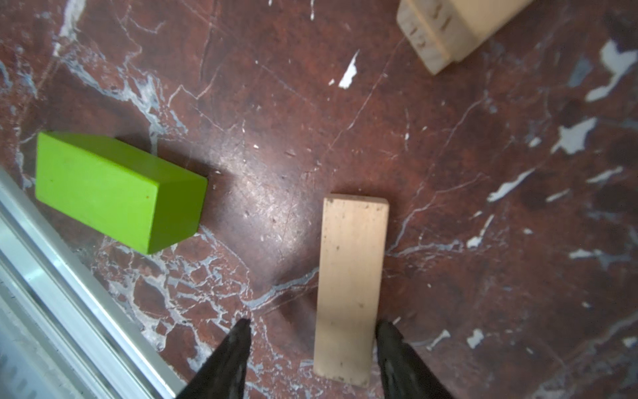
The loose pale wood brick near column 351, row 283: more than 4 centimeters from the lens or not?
yes
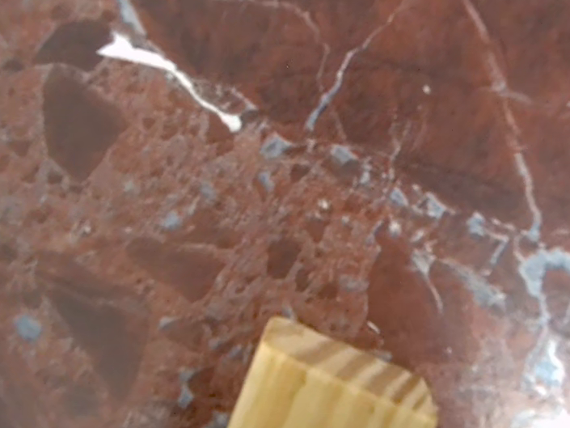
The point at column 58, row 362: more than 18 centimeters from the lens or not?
no
